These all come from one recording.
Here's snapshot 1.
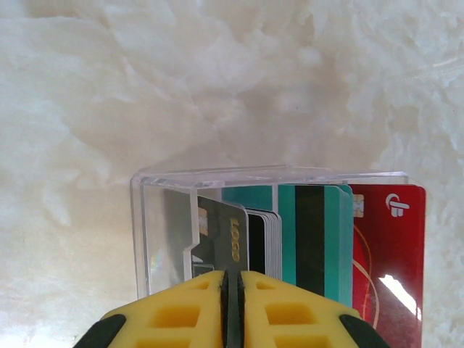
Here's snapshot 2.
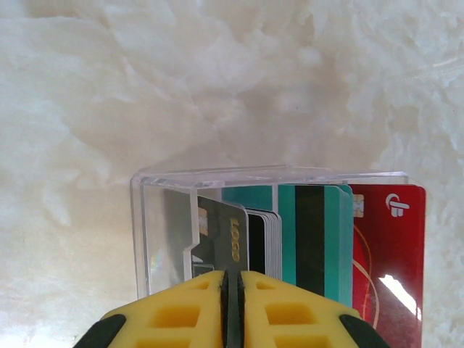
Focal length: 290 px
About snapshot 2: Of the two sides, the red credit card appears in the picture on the right.
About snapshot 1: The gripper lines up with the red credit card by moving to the right.
